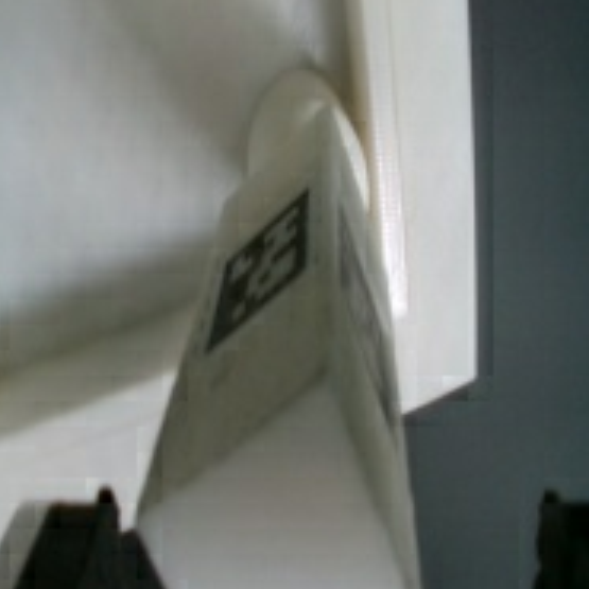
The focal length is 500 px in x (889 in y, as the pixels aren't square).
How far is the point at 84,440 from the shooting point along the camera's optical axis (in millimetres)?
145

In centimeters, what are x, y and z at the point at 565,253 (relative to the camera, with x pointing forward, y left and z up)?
(18.4, -9.9, 0.9)

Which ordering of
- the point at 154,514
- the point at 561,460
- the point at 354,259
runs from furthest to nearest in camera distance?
the point at 561,460 > the point at 354,259 > the point at 154,514

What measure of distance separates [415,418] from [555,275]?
59 mm

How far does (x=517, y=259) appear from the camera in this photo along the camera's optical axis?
7.16 inches

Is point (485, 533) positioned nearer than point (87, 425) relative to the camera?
No

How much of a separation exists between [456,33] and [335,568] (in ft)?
0.308

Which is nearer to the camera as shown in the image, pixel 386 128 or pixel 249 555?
pixel 249 555

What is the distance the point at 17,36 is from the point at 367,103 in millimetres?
99

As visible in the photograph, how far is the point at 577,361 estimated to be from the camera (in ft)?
0.644

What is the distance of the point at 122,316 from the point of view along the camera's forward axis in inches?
6.46

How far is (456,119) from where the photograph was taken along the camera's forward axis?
0.445 ft

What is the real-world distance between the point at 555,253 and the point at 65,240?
16.8cm

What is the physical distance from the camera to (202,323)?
3.50 inches

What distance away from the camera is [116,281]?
161 millimetres

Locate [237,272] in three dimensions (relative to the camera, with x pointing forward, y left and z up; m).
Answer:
(0.093, 0.011, 0.002)

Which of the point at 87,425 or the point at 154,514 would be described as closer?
the point at 154,514

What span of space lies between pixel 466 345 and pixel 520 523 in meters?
0.084

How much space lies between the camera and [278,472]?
6.2 cm

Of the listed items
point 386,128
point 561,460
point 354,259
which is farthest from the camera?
point 561,460

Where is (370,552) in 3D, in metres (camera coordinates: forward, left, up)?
(0.066, -0.010, -0.019)

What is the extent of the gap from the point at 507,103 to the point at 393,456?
0.115 metres

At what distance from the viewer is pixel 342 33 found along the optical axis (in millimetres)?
152
